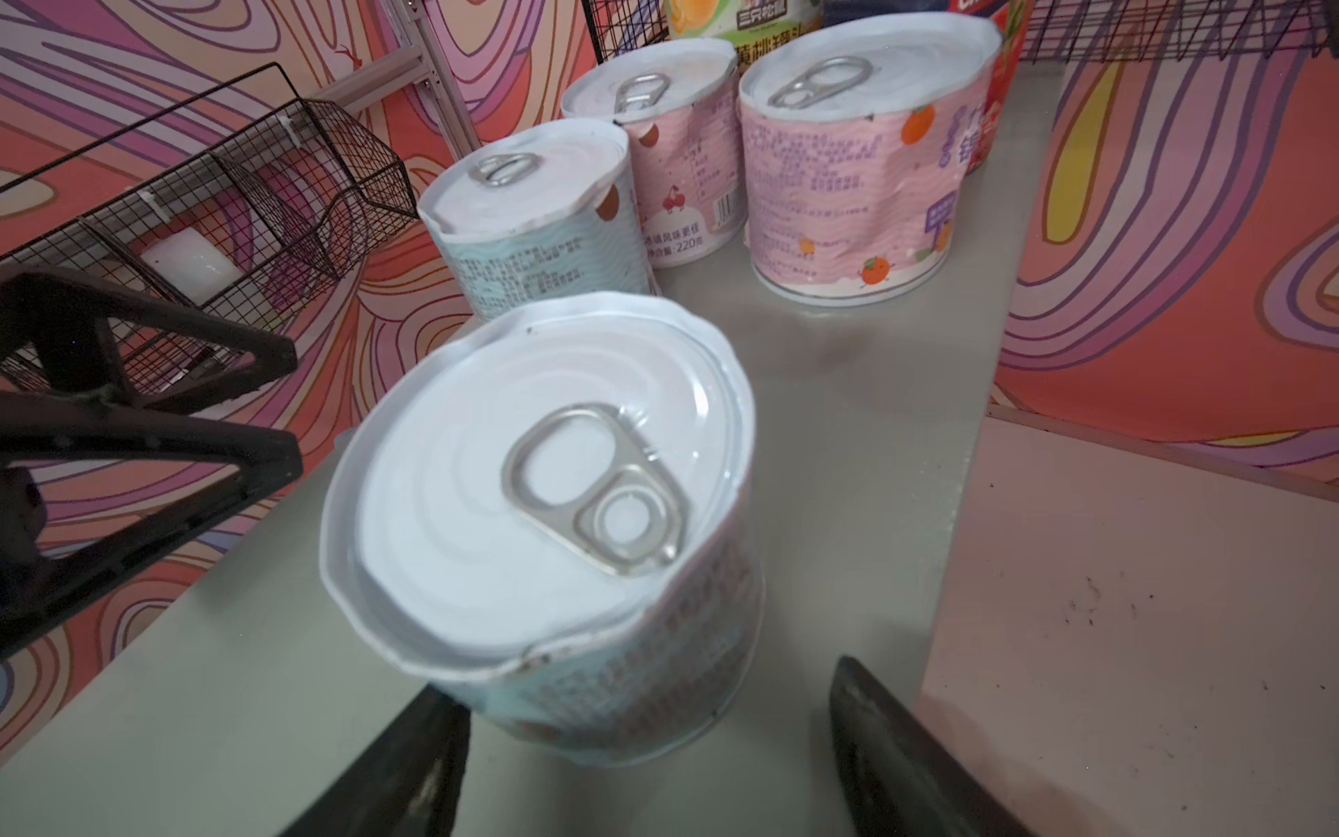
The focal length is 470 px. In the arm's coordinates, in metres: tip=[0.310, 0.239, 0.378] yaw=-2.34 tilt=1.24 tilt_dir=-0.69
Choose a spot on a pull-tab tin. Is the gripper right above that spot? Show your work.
Pull-tab tin: pixel (625, 553)
Going straight down, the gripper lands at: (637, 685)
Gap right in the picture ~ 0.009 m (as if seen from straight overhead; perspective puts the point's pixel left of the landing spot)
Gap up in the picture ~ 0.004 m
Picture right, in the arm's axes = (cos(yaw), sin(yaw)) = (cos(-2.34), sin(-2.34)) = (-0.696, -0.718)
Picture up, in the arm's axes = (-sin(yaw), cos(yaw)) = (0.718, -0.696)
Move = gap right * picture right + gap up * picture up = 0.009 * (-0.696, -0.718) + 0.004 * (0.718, -0.696) = (-0.003, -0.009) m
Target = tip + move = (0.310, 0.239) + (-0.003, -0.009) = (0.307, 0.230) m
Distance to move = sqrt((-0.003)**2 + (-0.009)**2) = 0.009 m
Lined up (within 0.02 m)? 0.009 < 0.02, so yes
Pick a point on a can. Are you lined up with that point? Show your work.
Can: pixel (862, 102)
Going straight down, the gripper lands at: (637, 685)
Gap right in the picture ~ 0.078 m
Gap up in the picture ~ 0.126 m
Picture right, in the arm's axes = (cos(yaw), sin(yaw)) = (cos(-2.34), sin(-2.34)) = (-0.696, -0.718)
Picture up, in the arm's axes = (-sin(yaw), cos(yaw)) = (0.718, -0.696)
Move = gap right * picture right + gap up * picture up = 0.078 * (-0.696, -0.718) + 0.126 * (0.718, -0.696) = (0.036, -0.144) m
Target = tip + move = (0.310, 0.239) + (0.036, -0.144) = (0.346, 0.095) m
Distance to move = sqrt(0.036**2 + (-0.144)**2) = 0.148 m
Lined up (within 0.02 m)? 0.148 >= 0.02, so no
